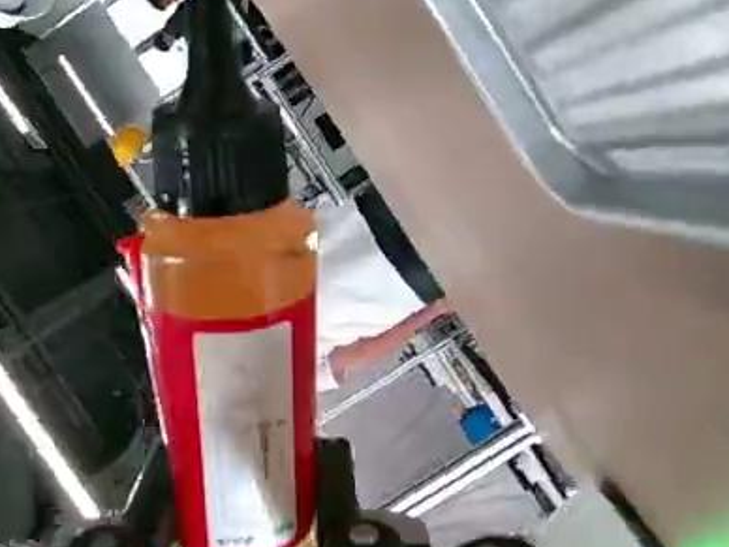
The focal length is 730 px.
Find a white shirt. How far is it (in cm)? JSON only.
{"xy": [363, 297], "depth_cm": 198.9}
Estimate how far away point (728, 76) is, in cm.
13.5
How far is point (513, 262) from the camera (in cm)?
47.5
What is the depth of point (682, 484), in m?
0.40
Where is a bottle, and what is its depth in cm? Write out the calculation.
Pixel: (226, 245)
Opposite edges: (138, 286), (314, 284)
Size in pixels = sqrt((314 - 138)^2 + (286 - 284)^2) = 176 px
Physical size ≈ 2.9 cm
Depth = focal length * physical size / size in pixels = 730 * 2.9 / 176 = 12.0 cm
